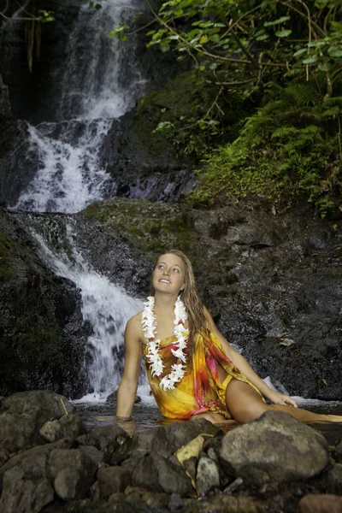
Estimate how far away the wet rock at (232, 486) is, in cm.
214.6
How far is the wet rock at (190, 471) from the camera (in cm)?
227.7
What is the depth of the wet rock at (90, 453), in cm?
239.8
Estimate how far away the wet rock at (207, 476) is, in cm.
221.1
